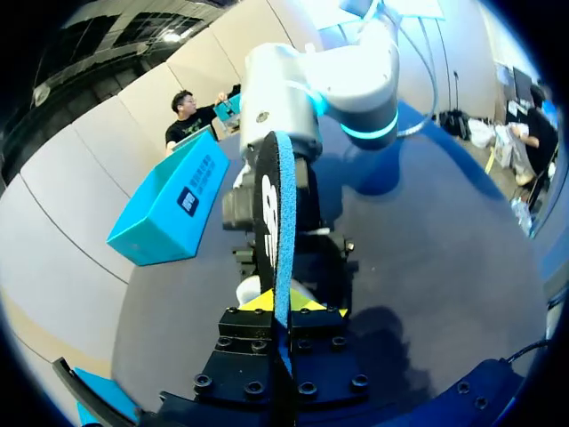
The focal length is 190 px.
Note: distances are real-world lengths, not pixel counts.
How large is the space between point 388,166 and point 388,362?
0.32m

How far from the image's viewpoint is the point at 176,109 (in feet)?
4.37

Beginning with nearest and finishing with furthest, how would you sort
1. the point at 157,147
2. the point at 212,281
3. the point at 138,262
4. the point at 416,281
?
the point at 416,281 → the point at 212,281 → the point at 138,262 → the point at 157,147

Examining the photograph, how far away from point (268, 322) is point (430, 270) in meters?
0.22

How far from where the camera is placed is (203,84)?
5.796ft

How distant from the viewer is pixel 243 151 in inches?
7.50

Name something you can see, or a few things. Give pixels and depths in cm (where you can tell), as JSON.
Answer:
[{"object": "blue insole", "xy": [276, 213]}, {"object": "shoe", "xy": [248, 287], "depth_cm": 13.4}]

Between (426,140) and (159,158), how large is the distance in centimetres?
239.9

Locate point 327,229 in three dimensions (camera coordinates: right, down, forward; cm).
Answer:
(4.2, 1.1, 17.3)

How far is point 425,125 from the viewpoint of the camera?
34.1 cm

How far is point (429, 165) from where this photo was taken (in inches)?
10.67

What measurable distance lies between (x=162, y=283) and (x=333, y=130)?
60.1cm

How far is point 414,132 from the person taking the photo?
340 millimetres

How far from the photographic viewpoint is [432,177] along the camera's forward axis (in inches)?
9.99

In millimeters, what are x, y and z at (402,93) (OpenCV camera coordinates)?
(1264, -1315, 1365)

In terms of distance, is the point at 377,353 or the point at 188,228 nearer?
the point at 377,353

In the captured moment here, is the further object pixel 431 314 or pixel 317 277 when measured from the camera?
pixel 317 277

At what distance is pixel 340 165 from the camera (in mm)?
371
